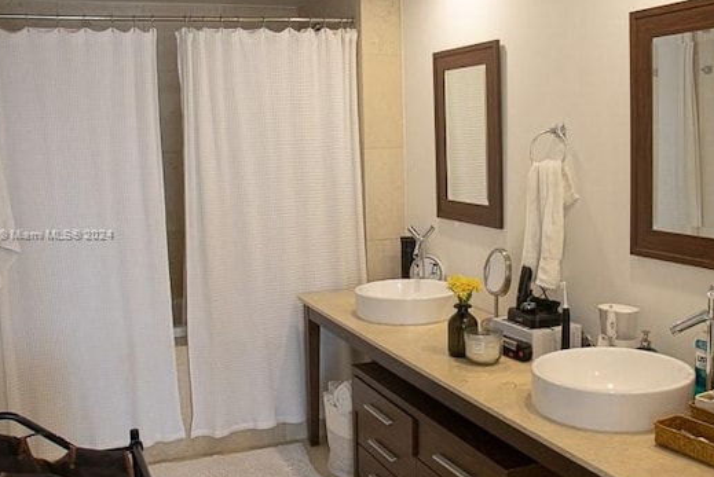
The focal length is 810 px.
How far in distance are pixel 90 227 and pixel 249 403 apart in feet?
3.62

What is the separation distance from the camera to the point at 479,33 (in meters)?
3.23

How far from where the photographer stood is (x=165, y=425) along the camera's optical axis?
12.1 ft

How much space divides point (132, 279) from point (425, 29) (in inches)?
67.0

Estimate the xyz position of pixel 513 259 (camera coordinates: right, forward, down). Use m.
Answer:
(0.61, 3.16, 0.08)

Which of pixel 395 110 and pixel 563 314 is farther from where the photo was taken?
pixel 395 110

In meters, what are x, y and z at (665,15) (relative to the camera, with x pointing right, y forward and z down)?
(0.88, 2.30, -0.64)

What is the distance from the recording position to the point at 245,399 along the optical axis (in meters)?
3.81

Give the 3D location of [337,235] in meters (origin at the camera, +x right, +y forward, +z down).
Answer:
(-0.09, 3.83, -0.01)

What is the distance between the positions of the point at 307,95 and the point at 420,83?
1.71 feet

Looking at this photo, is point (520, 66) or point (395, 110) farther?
point (395, 110)

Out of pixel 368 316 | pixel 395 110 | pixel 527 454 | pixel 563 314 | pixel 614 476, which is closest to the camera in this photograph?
pixel 614 476

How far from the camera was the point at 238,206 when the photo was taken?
3663mm

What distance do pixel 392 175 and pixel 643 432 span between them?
7.07 ft

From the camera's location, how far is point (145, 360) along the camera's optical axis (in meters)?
3.61

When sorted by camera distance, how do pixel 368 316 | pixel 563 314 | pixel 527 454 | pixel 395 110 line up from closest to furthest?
pixel 527 454
pixel 563 314
pixel 368 316
pixel 395 110

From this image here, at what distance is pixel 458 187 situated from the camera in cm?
346

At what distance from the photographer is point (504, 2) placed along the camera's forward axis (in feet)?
10.0

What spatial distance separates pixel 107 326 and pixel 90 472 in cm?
109

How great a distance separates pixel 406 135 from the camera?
3.88 metres

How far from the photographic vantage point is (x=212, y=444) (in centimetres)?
385

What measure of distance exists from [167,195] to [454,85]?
5.93ft

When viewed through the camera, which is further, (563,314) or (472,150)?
(472,150)
